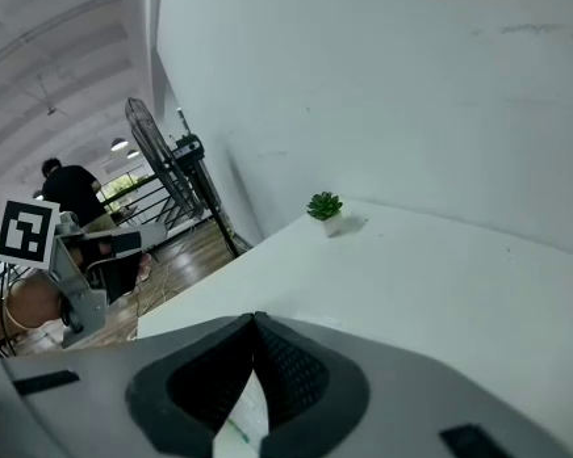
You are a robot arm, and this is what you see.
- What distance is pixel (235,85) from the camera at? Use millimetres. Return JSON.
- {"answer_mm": 642}
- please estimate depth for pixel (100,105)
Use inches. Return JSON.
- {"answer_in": 101.7}
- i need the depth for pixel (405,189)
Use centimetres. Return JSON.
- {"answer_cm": 38.7}
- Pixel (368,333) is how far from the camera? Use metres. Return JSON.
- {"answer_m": 0.225}
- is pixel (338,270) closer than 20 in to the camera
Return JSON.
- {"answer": true}
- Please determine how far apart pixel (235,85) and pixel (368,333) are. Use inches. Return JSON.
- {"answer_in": 33.5}
